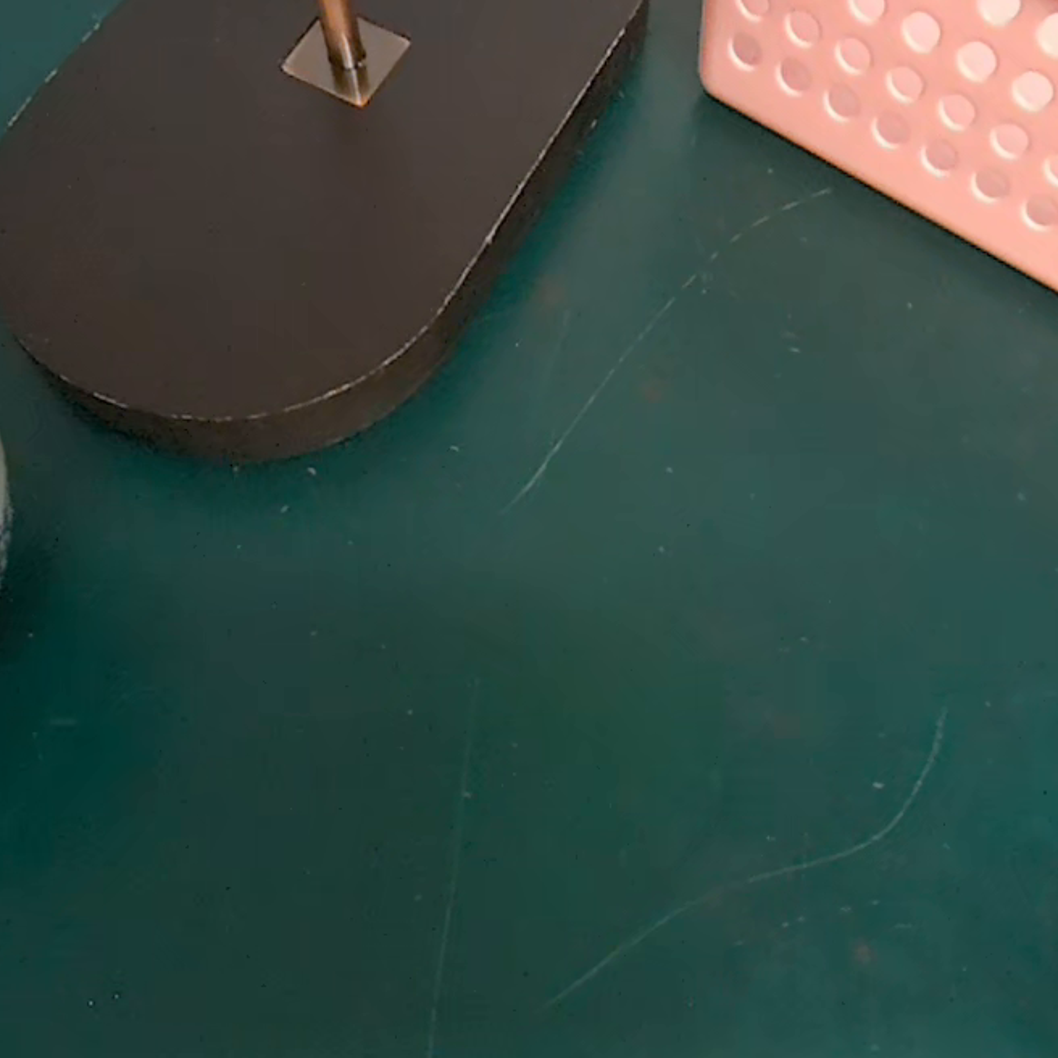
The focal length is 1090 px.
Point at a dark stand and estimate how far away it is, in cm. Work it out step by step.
Position in the image: (278, 168)
Opposite edges: (101, 24), (545, 199)
Span in the image = sqrt((545 - 101)^2 + (199 - 24)^2) = 477 px
Physical span ≈ 12.3 cm
Distance from the camera = focal length * physical span / span in the image = 1090 * 12.3 / 477 = 28.1 cm
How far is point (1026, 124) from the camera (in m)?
0.253
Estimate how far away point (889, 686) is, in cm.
24.8
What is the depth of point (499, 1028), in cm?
21.6
